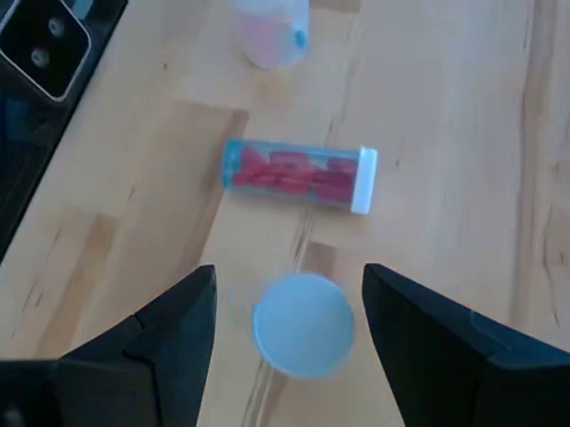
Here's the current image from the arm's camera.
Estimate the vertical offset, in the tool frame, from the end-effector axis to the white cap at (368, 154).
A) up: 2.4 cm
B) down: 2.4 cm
A
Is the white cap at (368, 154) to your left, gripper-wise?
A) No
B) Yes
A
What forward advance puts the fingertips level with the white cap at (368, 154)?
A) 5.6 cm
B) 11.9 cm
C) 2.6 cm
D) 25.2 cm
A
